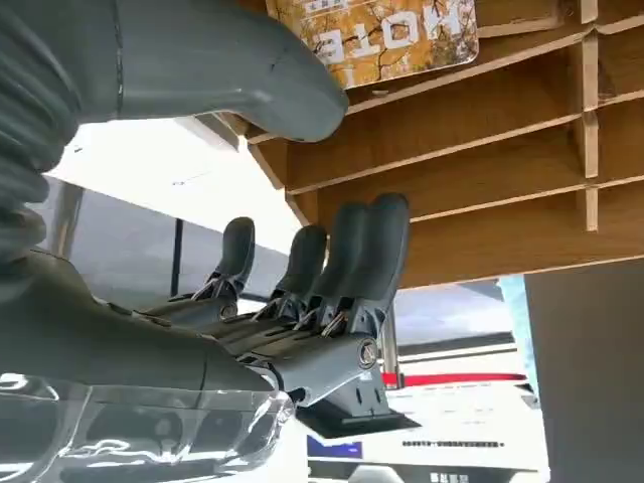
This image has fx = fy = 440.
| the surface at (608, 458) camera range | 205 mm |
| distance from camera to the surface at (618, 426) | 209 mm |
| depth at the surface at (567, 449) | 217 mm |
